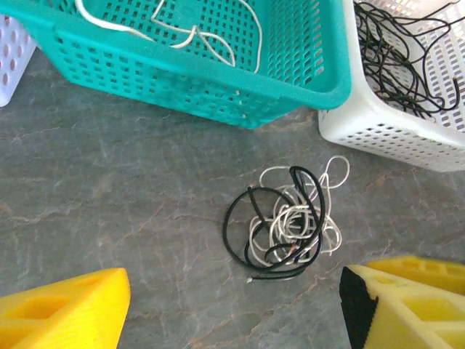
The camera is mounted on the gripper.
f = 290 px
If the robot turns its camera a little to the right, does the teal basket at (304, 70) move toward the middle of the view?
yes
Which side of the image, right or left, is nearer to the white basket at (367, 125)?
right
